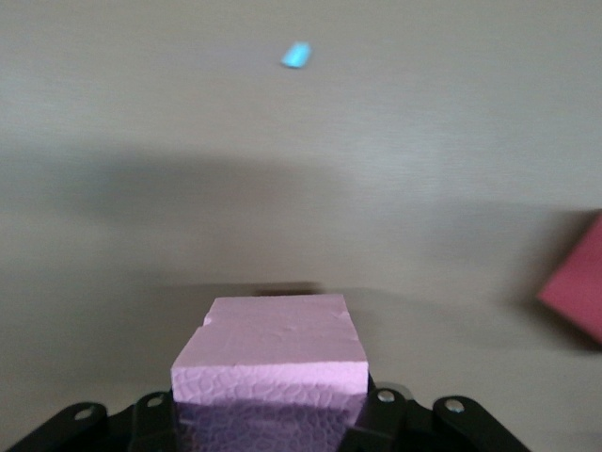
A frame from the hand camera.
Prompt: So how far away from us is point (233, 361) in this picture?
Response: About 11.2 cm

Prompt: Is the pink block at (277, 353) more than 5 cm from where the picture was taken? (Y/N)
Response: Y

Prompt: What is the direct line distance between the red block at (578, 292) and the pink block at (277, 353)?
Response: About 15.8 cm

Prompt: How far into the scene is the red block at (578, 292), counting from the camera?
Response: About 17.9 cm

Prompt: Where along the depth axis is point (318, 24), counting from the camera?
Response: About 17.3 cm

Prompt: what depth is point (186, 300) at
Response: About 19.1 cm

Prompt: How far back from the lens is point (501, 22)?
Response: About 17.6 cm

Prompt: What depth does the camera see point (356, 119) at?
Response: About 18.0 cm

